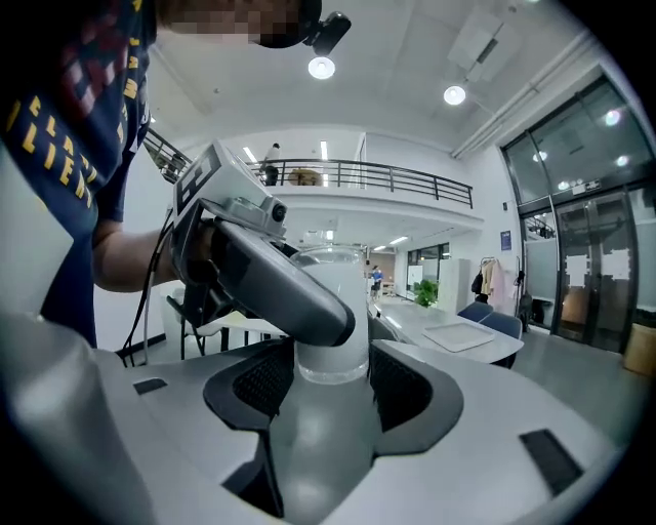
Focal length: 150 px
distance from the surface at (x=335, y=183) to the surface at (x=438, y=161)? Answer in a sentence.
A string stretched from the surface at (x=335, y=183) to the surface at (x=438, y=161) would measure 3.24 m.
How far away does the surface at (x=347, y=177) sit from the point where this was shot? Answer in a sentence.
The distance from the camera to the surface at (x=347, y=177) is 3.51 m.
State how much farther from the camera the surface at (x=335, y=183) is than the surface at (x=426, y=309). Answer in a sentence.
The surface at (x=335, y=183) is more remote from the camera than the surface at (x=426, y=309) by 2.56 m.
Tell me how far into the scene the surface at (x=390, y=159) sits, measured from the camera. Tell me briefly.
The surface at (x=390, y=159) sits 3.51 m from the camera.
camera to the surface at (x=438, y=161) distance pls
Tell me briefly.
The depth of the surface at (x=438, y=161) is 3.52 m.
How far is the surface at (x=386, y=212) from me, looking through this camera? Answer in a sentence.
The distance from the camera to the surface at (x=386, y=212) is 3.15 m.
Distance of the surface at (x=291, y=153) from camera < 3.8 m?
no
Tell me the distance between the surface at (x=291, y=153) and the surface at (x=390, y=159). Answer in a sentence.
The direct distance between the surface at (x=291, y=153) and the surface at (x=390, y=159) works out to 3.93 m.
